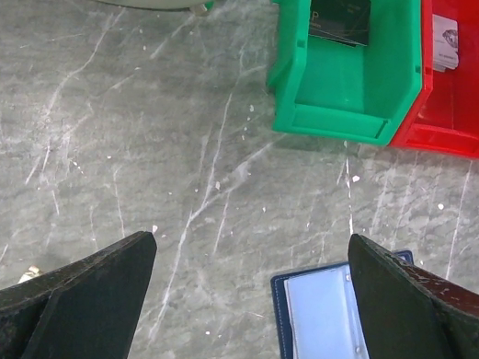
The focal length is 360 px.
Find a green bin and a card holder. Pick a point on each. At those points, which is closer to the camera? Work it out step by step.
Green bin: at (342, 91), depth ≈ 37.8 cm
Card holder: at (322, 341), depth ≈ 33.9 cm
Depths: 33.9 < 37.8
Answer: card holder
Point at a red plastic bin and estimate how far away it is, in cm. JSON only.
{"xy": [474, 102], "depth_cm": 39.7}
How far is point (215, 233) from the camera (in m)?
0.326
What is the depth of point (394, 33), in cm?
34.6
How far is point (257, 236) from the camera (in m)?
0.337
